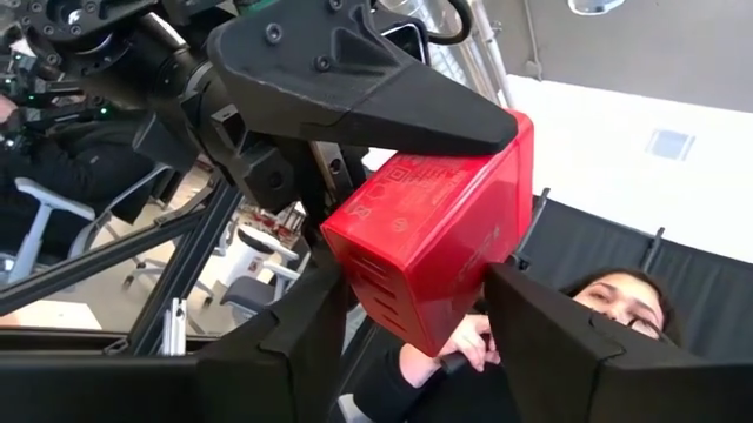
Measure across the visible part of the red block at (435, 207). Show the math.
Real size ≈ 4.3 cm
Edges: (381, 167), (504, 258)
Size in pixels = √((504 - 381)² + (258 - 167)²) = 153 px
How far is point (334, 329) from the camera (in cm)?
8.8
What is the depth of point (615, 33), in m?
2.284
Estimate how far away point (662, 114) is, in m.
2.409
